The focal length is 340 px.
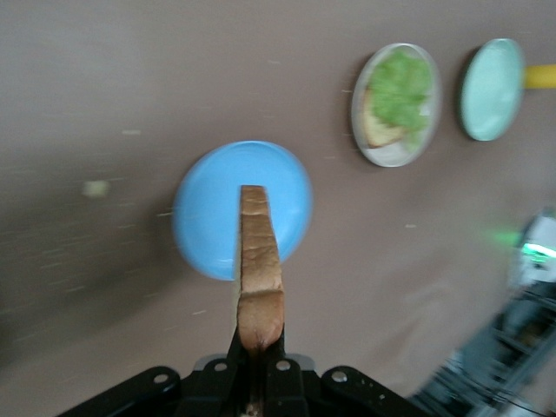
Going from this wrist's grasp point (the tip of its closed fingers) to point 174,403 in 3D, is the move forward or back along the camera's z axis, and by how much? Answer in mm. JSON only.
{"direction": "back", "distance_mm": 57}

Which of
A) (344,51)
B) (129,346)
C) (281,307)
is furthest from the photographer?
(344,51)

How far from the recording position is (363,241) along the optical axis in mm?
640

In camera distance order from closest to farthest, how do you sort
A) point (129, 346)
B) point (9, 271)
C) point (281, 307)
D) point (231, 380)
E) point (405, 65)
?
1. point (231, 380)
2. point (281, 307)
3. point (9, 271)
4. point (129, 346)
5. point (405, 65)

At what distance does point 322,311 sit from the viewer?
0.633m

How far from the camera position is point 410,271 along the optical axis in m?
0.745

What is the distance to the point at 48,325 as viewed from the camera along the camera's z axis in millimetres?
395

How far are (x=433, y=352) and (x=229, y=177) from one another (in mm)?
779

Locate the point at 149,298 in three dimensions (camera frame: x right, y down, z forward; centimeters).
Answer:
(-17.6, 11.6, 45.1)

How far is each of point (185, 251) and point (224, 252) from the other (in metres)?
0.055

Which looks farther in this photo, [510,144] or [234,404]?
[510,144]

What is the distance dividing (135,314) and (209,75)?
326 millimetres

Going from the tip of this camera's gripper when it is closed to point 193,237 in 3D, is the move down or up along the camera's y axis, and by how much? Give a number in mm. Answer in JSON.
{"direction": "up", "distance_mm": 28}

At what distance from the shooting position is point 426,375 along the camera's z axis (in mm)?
920

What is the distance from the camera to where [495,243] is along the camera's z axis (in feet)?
3.021

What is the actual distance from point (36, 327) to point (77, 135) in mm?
229

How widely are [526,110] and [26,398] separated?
1108 millimetres

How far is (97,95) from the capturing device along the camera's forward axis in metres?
0.360

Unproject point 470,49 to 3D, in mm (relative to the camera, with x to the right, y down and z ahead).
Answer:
(370, -318, 651)

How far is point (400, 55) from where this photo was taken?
534 mm

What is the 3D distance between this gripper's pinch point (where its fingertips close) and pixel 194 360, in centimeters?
40.6

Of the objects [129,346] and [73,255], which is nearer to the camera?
[73,255]

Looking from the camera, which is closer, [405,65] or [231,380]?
[231,380]

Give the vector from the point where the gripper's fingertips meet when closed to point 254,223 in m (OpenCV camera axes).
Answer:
(-0.004, -0.056, 0.012)

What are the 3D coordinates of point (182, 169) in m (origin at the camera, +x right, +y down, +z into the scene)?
(-0.126, -0.054, 0.428)

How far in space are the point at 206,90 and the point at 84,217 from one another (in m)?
0.209

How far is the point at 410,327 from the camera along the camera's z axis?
80.9 cm
